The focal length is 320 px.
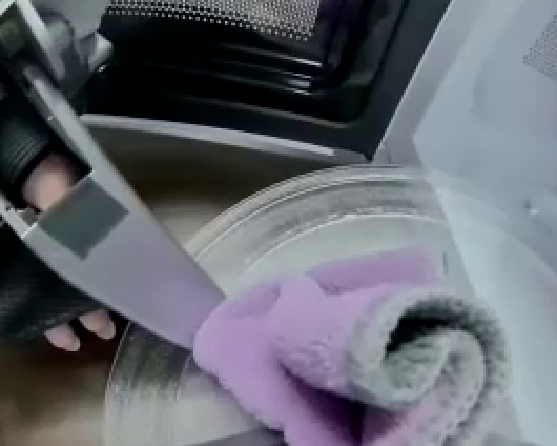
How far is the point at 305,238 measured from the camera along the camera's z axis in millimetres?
158

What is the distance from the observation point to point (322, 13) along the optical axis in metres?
0.166

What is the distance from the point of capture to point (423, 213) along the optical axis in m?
0.156

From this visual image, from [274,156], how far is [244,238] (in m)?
0.095

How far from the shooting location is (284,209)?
162 mm

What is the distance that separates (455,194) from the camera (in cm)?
16.0

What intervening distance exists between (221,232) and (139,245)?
63mm

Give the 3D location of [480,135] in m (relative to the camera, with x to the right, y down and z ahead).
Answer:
(0.138, -0.067, 0.194)

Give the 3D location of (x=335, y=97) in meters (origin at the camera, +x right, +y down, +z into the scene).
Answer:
(0.032, -0.078, 0.192)

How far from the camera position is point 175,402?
12.5 cm

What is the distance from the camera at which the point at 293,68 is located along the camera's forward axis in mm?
192

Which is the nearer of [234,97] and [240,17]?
[240,17]

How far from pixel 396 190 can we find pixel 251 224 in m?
0.077

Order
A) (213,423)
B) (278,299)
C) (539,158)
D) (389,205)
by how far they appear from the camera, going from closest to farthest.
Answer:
(278,299) < (213,423) < (389,205) < (539,158)

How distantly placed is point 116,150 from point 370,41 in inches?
6.89

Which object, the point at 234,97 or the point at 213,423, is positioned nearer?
the point at 213,423

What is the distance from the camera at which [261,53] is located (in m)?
0.189
